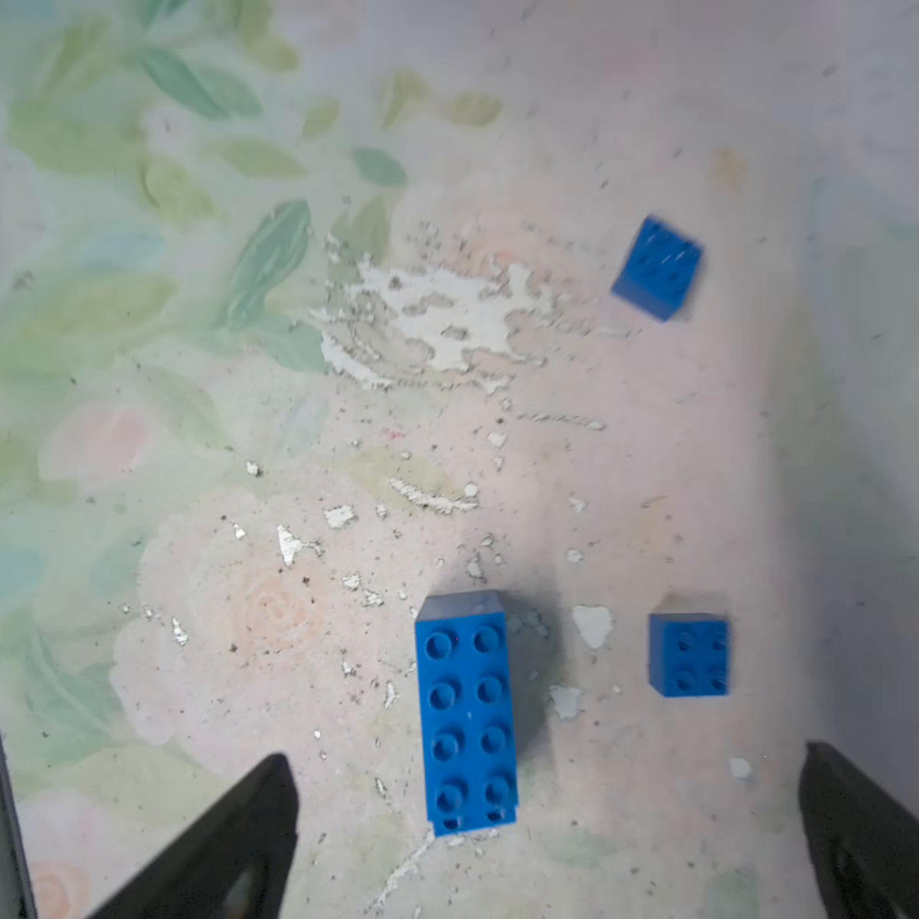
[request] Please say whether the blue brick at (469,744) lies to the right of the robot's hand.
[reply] No
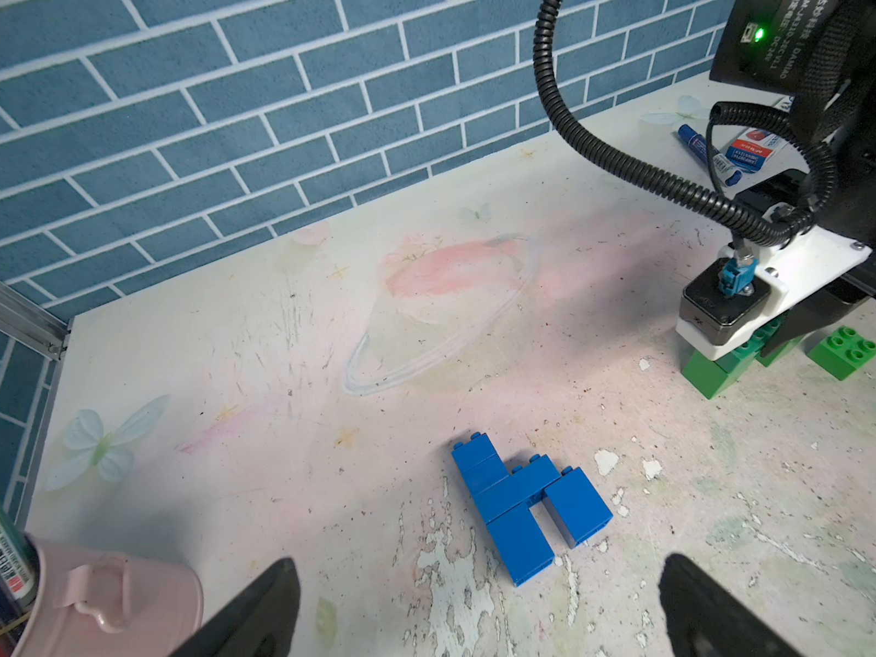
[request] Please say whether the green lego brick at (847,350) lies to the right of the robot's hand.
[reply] Yes
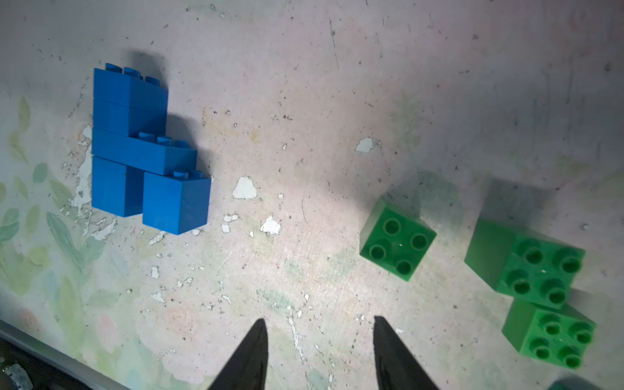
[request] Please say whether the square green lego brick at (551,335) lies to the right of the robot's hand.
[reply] Yes
